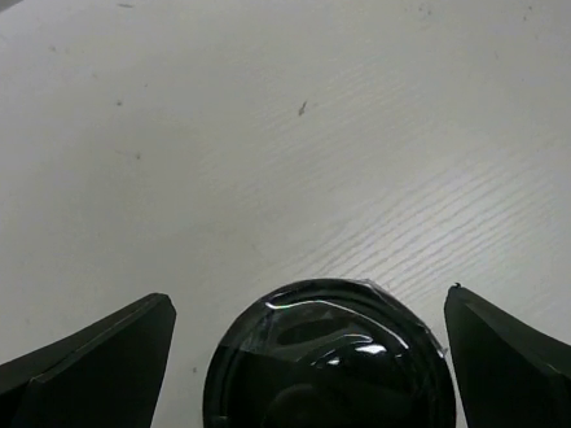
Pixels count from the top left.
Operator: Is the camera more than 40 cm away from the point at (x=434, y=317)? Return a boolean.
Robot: False
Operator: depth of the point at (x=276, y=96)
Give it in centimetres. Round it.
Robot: Roughly 26 cm.
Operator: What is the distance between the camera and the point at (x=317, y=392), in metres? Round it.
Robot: Around 0.12 m.
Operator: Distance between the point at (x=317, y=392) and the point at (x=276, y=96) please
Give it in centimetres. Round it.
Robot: Best guess: 18 cm.
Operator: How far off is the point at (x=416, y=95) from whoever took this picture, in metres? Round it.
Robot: About 0.25 m from the camera.
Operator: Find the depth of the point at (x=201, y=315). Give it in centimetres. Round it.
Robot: Roughly 24 cm.
